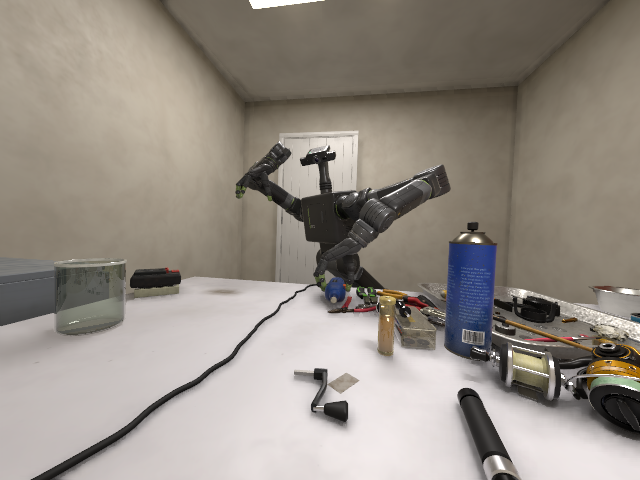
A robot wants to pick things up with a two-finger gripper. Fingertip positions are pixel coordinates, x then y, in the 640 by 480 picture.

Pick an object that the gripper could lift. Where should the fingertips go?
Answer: [[295, 401], [341, 388]]

